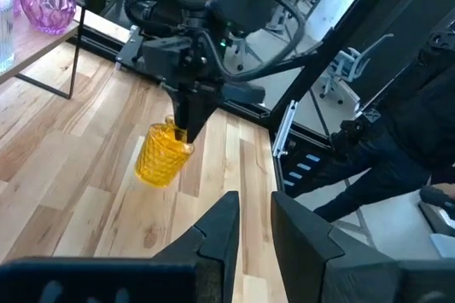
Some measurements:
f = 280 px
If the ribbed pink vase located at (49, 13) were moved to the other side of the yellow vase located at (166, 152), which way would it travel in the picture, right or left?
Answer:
Right
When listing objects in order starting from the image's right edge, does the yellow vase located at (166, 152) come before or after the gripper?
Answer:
After
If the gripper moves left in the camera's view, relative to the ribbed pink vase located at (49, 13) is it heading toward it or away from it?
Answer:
Toward it
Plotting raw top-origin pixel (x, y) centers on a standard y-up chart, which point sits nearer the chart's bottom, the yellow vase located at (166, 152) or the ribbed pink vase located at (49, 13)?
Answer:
The ribbed pink vase
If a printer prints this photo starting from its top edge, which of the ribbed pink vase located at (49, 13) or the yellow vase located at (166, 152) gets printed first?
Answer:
The ribbed pink vase
